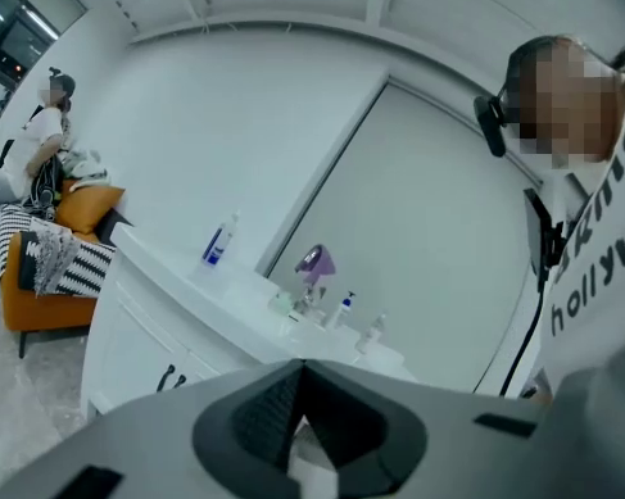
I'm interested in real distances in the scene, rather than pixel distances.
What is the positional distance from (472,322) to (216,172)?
1.73m

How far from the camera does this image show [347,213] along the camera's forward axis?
107.3 cm

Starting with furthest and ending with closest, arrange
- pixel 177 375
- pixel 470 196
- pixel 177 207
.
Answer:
pixel 470 196 → pixel 177 207 → pixel 177 375

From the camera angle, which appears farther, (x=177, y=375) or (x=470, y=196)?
(x=470, y=196)

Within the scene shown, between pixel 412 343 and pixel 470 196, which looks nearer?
pixel 412 343

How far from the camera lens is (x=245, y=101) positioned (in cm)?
106.5

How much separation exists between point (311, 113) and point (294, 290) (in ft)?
3.33

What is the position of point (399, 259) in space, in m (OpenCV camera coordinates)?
(0.480, 0.052, 1.020)

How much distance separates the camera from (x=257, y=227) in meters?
0.89

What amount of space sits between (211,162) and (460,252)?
60.66 inches

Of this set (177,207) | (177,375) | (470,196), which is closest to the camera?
(177,375)

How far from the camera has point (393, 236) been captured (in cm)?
104.3

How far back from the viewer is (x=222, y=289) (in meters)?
0.60

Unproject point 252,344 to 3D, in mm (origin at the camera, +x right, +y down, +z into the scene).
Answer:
(-106, 167, 308)

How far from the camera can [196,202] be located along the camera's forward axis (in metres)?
0.94

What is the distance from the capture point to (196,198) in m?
0.94

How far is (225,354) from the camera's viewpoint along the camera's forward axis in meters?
0.34

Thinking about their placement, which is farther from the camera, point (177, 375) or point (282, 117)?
point (282, 117)

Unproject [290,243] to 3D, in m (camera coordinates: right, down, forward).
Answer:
(-0.119, -0.036, 1.055)

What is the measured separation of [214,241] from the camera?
67.3 cm

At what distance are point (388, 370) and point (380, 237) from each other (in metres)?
0.67

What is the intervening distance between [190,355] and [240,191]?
0.79 metres

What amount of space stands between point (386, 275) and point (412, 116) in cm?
117.0
